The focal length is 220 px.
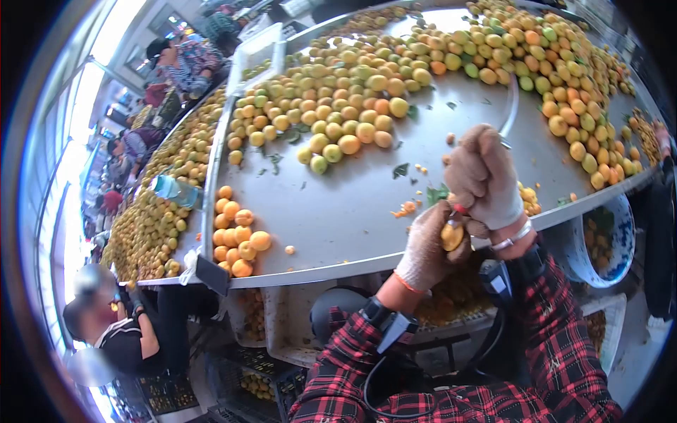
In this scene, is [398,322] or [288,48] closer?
[398,322]

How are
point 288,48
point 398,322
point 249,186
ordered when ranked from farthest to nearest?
1. point 288,48
2. point 249,186
3. point 398,322

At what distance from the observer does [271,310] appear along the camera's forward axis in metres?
0.831

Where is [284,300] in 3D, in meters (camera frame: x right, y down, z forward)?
(-0.352, 0.404, 0.943)

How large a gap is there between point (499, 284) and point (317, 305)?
0.318 metres

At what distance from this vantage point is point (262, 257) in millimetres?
549

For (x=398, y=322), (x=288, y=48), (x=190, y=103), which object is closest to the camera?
(x=398, y=322)

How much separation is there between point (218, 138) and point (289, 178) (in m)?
0.431

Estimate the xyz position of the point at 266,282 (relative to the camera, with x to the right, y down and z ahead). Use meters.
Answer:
(-0.221, 0.161, 0.474)

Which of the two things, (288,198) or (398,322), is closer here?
(398,322)

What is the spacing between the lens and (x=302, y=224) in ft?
1.696

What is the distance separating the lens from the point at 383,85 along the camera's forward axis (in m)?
0.493

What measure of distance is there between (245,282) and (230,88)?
2.787 ft

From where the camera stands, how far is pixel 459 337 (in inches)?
25.93

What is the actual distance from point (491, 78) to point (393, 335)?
651 mm

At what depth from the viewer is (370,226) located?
17.99 inches

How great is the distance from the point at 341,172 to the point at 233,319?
39.88 inches

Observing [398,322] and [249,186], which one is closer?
[398,322]

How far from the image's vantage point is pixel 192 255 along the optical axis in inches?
21.57

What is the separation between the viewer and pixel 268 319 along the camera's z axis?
813 millimetres

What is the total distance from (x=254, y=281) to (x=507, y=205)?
21.10 inches

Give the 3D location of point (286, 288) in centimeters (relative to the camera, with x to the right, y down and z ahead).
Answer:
(-34.5, 34.9, 96.5)

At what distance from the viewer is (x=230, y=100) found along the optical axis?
0.763 m
